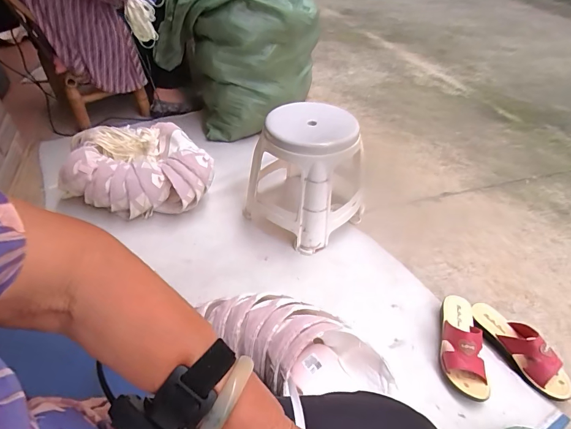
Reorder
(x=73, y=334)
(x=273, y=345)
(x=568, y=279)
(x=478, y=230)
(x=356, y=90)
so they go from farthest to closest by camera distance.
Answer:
(x=356, y=90)
(x=478, y=230)
(x=568, y=279)
(x=273, y=345)
(x=73, y=334)

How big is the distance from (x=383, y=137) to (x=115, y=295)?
1.44 m

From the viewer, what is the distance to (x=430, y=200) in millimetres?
1198

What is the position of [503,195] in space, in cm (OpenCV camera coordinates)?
(74.6, -6.4, 122.4)

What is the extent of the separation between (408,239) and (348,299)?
0.947 feet

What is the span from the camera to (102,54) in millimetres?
1251

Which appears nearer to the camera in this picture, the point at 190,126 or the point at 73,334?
the point at 73,334

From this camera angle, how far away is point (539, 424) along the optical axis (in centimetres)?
68.4

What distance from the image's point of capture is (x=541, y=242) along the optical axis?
1.05 metres

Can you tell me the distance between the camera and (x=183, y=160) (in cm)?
101.2

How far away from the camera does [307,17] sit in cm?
135.7

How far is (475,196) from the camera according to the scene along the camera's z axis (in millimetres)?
1224

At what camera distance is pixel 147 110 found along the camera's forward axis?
150.4 centimetres

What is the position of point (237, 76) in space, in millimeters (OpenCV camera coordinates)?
(-168, -484, 1256)

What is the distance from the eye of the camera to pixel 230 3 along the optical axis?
1.12 metres

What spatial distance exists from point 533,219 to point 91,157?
1.34m

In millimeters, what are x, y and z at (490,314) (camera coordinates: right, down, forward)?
(467, 228, 817)

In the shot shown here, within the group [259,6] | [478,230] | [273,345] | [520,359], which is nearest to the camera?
[273,345]

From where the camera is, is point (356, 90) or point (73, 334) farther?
point (356, 90)

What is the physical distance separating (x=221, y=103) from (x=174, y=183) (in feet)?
1.55

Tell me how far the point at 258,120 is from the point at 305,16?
43.5cm

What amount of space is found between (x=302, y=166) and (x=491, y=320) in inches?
21.88

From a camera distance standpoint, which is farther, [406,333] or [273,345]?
[406,333]
